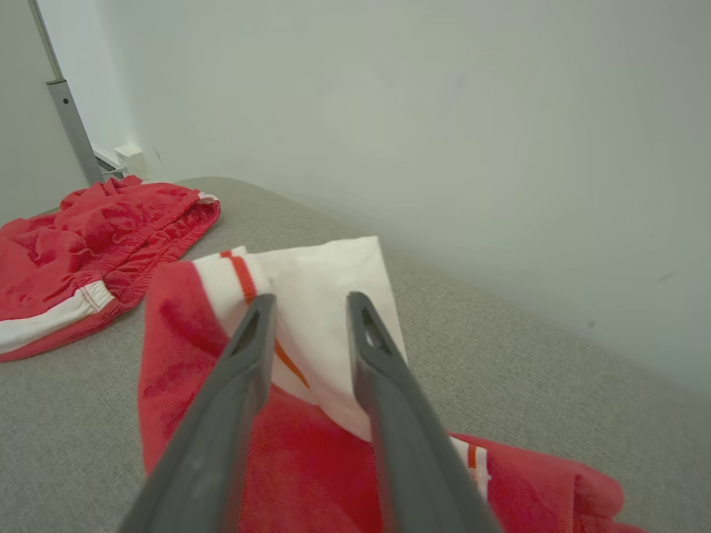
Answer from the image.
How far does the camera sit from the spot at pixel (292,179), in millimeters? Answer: 649 millimeters
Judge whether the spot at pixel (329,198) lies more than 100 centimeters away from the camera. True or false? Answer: False
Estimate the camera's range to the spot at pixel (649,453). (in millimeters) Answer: 194 millimeters
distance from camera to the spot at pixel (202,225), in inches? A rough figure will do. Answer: 14 inches
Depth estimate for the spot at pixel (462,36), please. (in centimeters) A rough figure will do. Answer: 40 centimeters
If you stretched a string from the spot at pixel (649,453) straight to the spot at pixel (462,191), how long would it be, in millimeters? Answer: 340 millimeters
